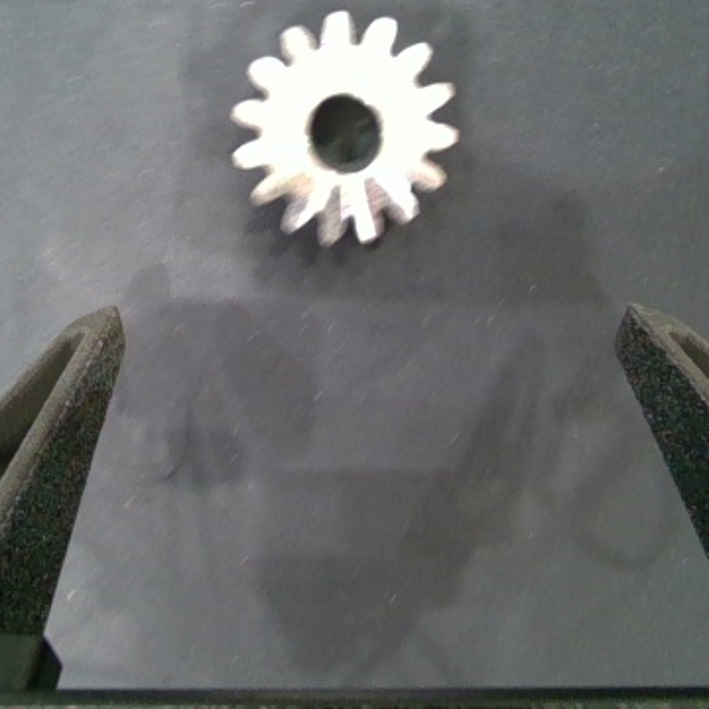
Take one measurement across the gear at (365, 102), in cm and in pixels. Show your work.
Physical size ≈ 3.8 cm
Endpoints: (282, 196), (417, 44)
Size in the image = √((417 − 282)² + (196 − 44)²) = 203 px
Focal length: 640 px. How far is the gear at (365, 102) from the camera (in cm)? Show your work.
Distance = focal length × physical size ÷ size in the image = 640 × 3.8 ÷ 203 = 12.0 cm
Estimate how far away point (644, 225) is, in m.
0.15
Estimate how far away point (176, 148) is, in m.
0.15
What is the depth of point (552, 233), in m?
0.15
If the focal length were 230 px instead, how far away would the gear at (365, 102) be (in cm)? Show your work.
Distance = focal length × physical size ÷ size in the image = 230 × 3.8 ÷ 203 = 4.3 cm
